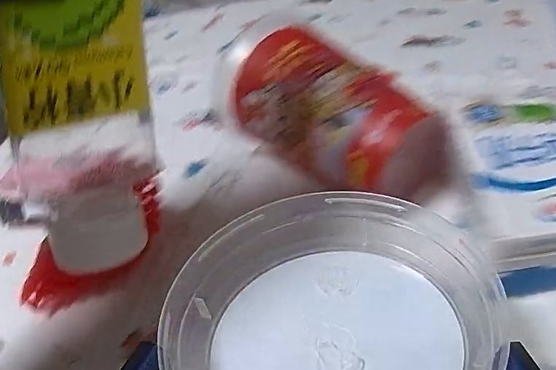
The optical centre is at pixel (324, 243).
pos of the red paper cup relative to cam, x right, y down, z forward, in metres (0.002, -0.050, 0.211)
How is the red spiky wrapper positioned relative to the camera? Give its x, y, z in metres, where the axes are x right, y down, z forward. (-0.155, 0.035, 0.225)
